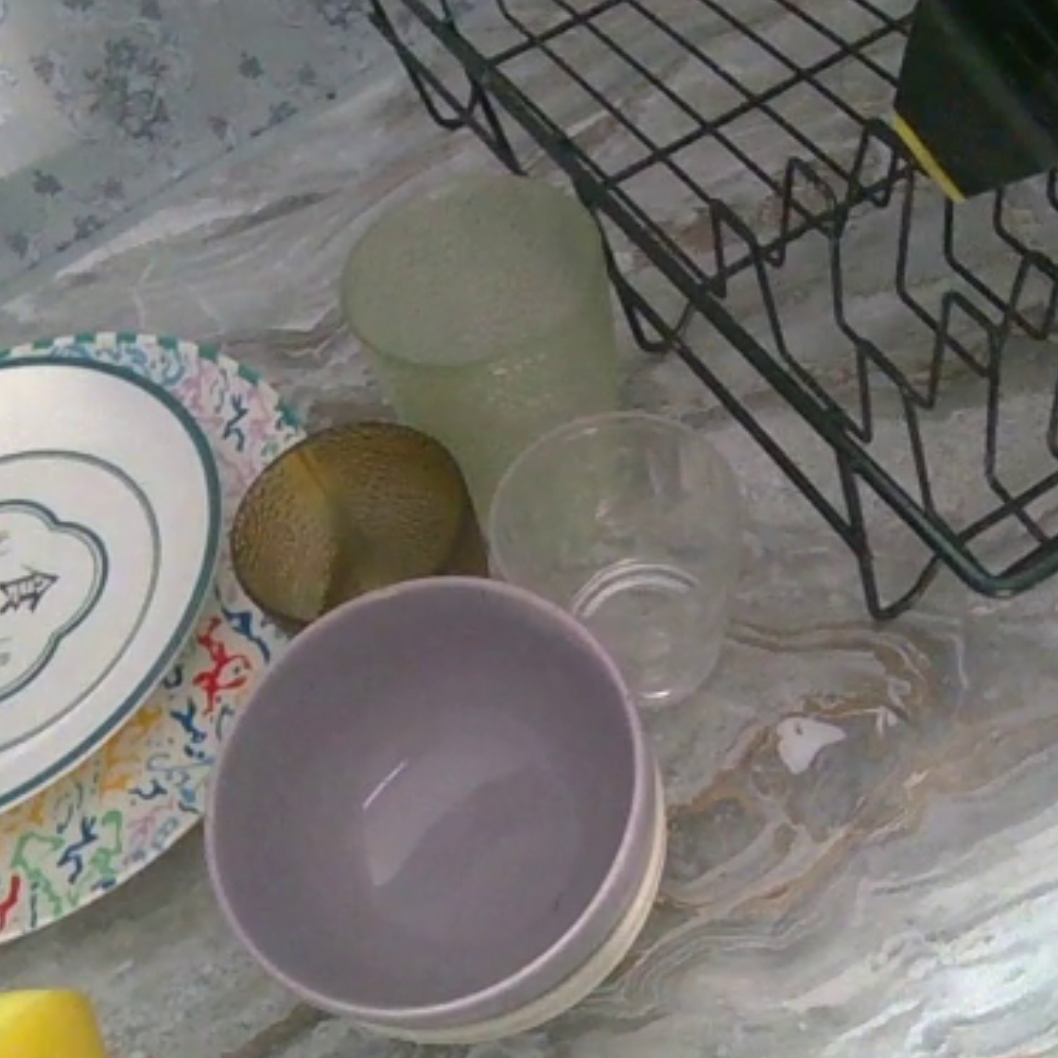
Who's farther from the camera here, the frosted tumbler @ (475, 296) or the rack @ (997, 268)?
The rack
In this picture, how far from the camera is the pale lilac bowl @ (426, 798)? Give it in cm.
33.5 cm
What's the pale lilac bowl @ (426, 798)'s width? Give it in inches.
4.6 in
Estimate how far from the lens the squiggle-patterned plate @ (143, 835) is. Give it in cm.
35.7 cm
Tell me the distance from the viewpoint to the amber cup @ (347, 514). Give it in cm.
33.9 cm
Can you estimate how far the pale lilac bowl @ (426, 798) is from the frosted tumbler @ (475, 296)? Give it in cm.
14.8 cm
